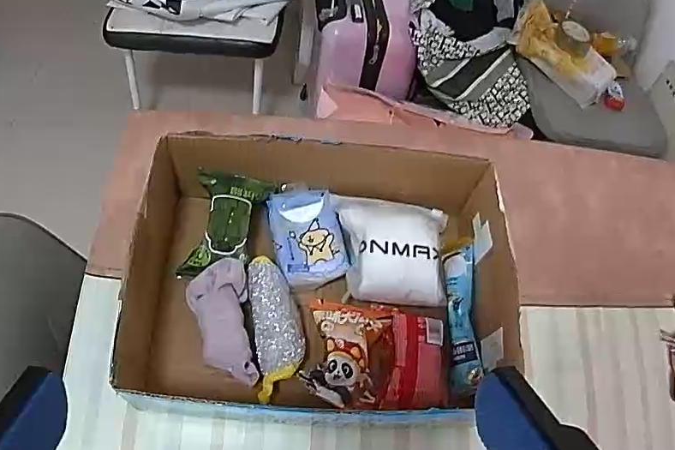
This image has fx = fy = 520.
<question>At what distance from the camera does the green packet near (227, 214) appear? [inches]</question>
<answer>20.3 inches</answer>
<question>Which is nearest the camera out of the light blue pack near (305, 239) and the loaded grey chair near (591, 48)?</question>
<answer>the light blue pack</answer>
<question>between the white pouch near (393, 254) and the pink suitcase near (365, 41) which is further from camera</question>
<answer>the pink suitcase</answer>
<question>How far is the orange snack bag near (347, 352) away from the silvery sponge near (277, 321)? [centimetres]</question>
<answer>7.1 centimetres</answer>
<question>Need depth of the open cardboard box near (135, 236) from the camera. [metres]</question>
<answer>0.442 metres</answer>
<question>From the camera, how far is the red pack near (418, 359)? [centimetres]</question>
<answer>45.7 centimetres</answer>
